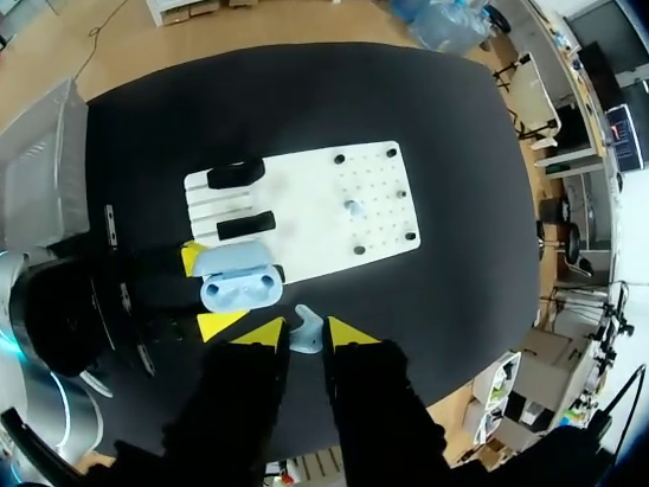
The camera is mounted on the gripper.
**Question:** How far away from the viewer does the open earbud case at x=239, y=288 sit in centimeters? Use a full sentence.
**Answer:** From the viewpoint of this photo, the open earbud case at x=239, y=288 is 13.9 cm away.

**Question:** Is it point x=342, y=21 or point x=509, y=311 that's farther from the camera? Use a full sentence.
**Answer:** From the camera's viewpoint, the farther of point x=342, y=21 and point x=509, y=311 is point x=342, y=21.

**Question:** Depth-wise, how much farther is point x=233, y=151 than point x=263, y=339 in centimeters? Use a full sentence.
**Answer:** The depth of point x=233, y=151 exceeds that of point x=263, y=339 by 20.3 cm.

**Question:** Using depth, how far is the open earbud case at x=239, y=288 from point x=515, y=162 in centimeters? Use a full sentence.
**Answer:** The segment joining the open earbud case at x=239, y=288 and point x=515, y=162 has a length of 58.8 cm.

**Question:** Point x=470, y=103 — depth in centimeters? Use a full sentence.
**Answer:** From the viewpoint of this photo, point x=470, y=103 is 37.9 cm away.

